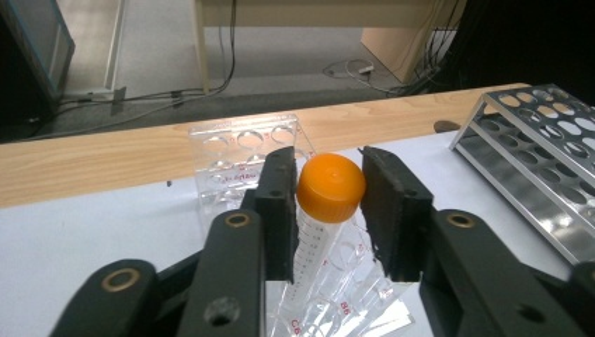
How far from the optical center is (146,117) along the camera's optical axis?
1351 millimetres

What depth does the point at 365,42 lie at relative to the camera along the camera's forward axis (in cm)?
216.0

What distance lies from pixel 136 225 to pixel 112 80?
1583 millimetres

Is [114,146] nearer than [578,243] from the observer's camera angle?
No

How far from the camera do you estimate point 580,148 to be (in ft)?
0.81

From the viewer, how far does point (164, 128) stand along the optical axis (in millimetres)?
335

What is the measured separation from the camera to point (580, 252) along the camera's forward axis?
24.1 centimetres

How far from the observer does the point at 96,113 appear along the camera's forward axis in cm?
132.6

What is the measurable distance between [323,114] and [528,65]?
111.0 centimetres

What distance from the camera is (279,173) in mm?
90

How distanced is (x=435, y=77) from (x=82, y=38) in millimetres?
1945

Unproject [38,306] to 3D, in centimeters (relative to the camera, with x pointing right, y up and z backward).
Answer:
(-15.6, -8.3, -18.3)

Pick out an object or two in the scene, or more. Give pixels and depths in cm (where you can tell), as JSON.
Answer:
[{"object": "orange-capped tube", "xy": [330, 188], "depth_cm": 9.6}, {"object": "clear plastic rack", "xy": [239, 143]}]

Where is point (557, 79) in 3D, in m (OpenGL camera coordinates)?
(0.862, 0.296, -1.000)

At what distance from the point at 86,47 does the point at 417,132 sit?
1972mm

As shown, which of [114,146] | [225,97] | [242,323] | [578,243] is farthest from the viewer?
[225,97]

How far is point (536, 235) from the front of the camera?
27.0 centimetres

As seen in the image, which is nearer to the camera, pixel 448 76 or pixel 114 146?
pixel 114 146
